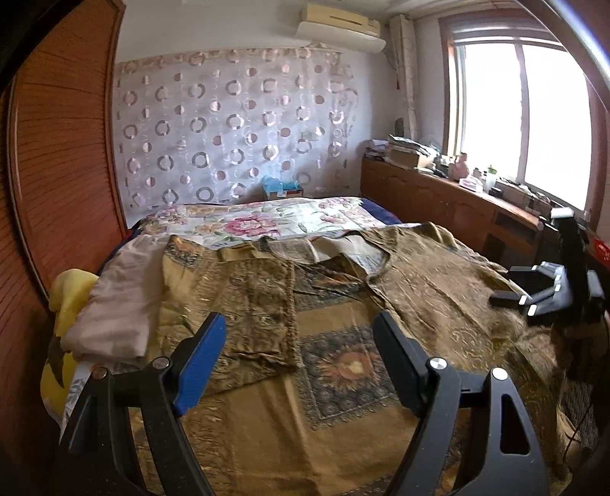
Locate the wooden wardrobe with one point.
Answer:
[57, 153]

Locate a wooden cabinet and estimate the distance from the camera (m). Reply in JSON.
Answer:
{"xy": [457, 210], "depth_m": 1.260}

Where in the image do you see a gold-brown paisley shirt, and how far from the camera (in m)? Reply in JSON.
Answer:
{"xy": [343, 343], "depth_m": 0.216}

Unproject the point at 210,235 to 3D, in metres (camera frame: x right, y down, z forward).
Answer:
(-0.395, -0.093, 1.011)

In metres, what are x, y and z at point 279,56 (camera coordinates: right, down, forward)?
(-0.160, -1.677, 1.452)

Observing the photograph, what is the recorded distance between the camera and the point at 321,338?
22.1cm

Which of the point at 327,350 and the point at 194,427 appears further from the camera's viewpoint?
the point at 327,350

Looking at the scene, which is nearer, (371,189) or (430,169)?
(430,169)

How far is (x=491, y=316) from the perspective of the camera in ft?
0.764

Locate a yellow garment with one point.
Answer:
[65, 305]

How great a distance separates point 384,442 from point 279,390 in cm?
9.4

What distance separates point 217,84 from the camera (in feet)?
4.734

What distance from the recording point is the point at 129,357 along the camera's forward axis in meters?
0.161

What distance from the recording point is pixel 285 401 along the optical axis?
0.526ft

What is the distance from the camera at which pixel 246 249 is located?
0.368 metres

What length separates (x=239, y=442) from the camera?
4.98 inches

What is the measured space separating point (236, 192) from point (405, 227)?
1727mm

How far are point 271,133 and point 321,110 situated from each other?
1.601 feet

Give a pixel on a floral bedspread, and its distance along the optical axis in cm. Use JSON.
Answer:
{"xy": [259, 221], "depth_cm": 117.4}

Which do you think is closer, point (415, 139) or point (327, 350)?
point (327, 350)

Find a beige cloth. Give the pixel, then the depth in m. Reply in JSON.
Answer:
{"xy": [121, 301], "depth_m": 0.214}

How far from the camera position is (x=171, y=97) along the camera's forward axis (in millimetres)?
1372

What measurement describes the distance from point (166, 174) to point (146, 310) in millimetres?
1884
